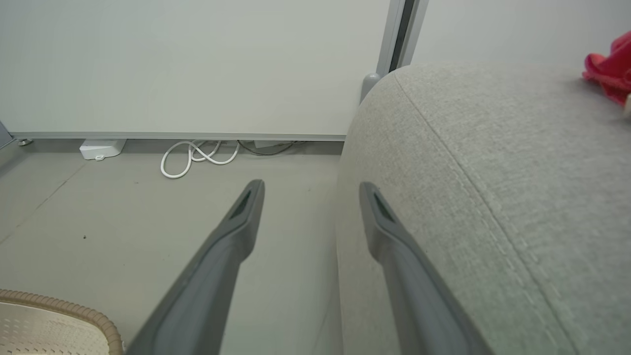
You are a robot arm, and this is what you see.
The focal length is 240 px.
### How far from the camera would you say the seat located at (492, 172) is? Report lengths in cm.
I'd estimate 12.3 centimetres.

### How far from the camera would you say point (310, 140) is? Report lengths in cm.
I'd estimate 66.0 centimetres.

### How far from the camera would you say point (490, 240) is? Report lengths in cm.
I'd estimate 10.2 centimetres.

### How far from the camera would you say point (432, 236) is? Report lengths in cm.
I'd estimate 12.6 centimetres.

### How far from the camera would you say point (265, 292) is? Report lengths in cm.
I'd estimate 41.1 centimetres.

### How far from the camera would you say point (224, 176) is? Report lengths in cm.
I'd estimate 62.7 centimetres.

